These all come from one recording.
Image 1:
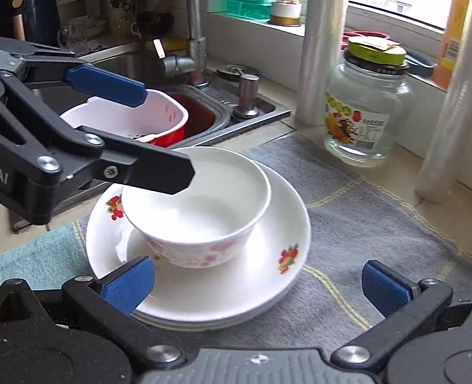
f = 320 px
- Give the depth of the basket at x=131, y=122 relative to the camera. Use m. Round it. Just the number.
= 0.56
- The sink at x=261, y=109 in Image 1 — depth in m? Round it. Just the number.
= 0.51
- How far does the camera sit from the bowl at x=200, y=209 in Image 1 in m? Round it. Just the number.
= 0.28
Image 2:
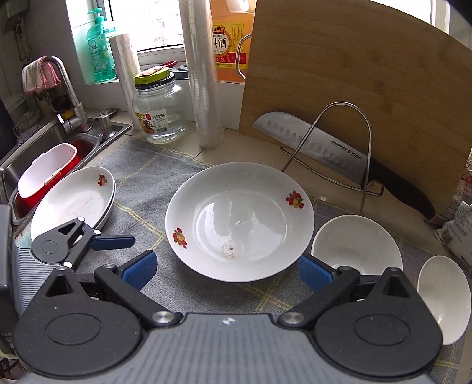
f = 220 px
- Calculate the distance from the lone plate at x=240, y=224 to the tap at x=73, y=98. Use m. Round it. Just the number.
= 0.62
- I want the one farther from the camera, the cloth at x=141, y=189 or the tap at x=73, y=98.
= tap
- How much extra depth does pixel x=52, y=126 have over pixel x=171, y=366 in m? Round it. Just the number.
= 0.67
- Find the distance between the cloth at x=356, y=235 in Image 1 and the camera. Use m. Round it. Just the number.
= 0.30
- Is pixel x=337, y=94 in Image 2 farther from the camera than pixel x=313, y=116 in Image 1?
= No
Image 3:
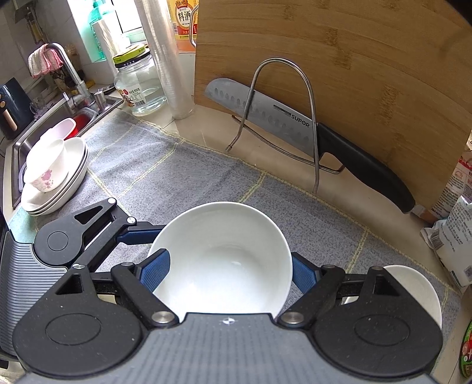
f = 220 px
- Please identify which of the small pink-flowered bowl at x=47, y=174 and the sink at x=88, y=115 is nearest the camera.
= small pink-flowered bowl
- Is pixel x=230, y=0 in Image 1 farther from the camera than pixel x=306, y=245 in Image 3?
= Yes
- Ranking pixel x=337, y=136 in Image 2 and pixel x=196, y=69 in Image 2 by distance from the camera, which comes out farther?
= pixel x=196, y=69 in Image 2
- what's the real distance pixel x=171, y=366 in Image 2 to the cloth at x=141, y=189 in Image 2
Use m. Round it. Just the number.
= 0.34
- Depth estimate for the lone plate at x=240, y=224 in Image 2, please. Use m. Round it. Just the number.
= 0.28
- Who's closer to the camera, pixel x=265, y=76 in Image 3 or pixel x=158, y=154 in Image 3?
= pixel x=265, y=76 in Image 3
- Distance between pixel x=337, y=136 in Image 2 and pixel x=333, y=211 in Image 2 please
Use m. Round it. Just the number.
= 0.11
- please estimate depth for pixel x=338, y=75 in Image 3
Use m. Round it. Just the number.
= 0.17
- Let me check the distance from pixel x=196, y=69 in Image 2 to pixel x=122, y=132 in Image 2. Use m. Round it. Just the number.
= 0.29
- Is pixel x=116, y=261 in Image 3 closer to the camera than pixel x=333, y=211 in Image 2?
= Yes
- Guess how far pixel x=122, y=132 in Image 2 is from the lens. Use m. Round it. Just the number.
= 0.49
